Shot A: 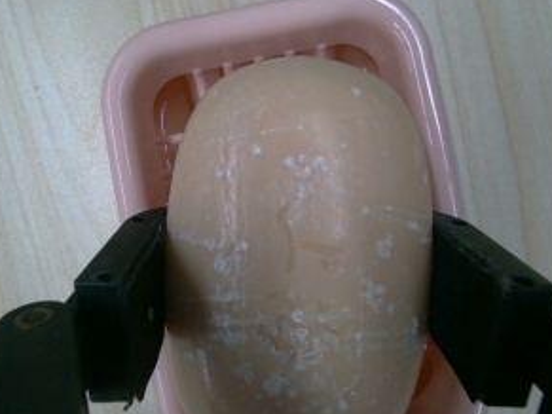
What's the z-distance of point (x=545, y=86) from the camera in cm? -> About 13.8 cm from the camera.
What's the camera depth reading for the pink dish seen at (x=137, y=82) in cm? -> 10.2 cm or so.
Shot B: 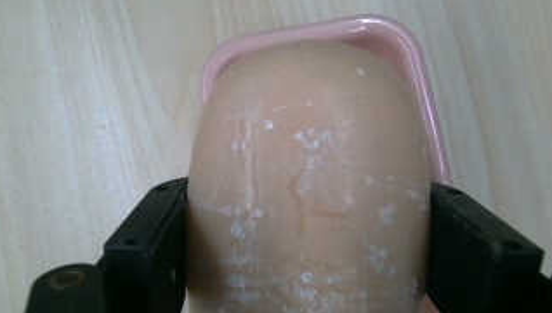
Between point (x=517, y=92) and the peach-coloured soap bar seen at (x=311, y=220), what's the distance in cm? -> approx 15.5 cm
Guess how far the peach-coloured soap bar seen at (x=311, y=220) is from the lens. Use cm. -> 6.9 cm.
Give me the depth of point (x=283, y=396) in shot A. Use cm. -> Close to 7.5 cm.
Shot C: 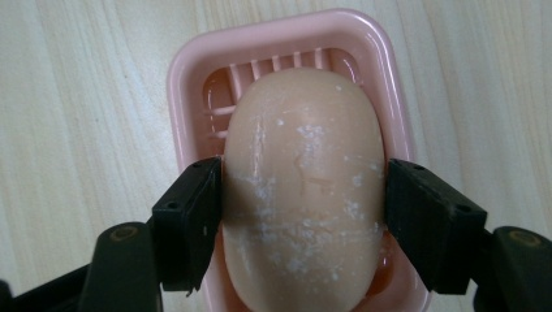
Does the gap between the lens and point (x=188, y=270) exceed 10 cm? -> No.
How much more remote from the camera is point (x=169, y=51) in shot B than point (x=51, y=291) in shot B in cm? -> My estimate is 11.7 cm.
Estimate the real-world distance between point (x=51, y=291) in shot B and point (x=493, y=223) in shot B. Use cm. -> Around 8.1 cm.
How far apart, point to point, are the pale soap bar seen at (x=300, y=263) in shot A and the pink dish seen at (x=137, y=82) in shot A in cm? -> About 6.4 cm apart.
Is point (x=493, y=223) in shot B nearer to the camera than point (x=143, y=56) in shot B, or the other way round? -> Point (x=493, y=223) in shot B is nearer.
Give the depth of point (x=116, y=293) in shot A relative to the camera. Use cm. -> 6.3 cm or so.
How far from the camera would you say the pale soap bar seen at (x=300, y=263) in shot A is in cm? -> That's 7.4 cm.
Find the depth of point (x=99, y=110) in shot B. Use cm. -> Close to 17.2 cm.
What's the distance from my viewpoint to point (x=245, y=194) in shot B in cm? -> About 7.2 cm from the camera.
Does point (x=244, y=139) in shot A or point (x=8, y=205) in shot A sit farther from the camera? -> Point (x=8, y=205) in shot A is the more distant one.
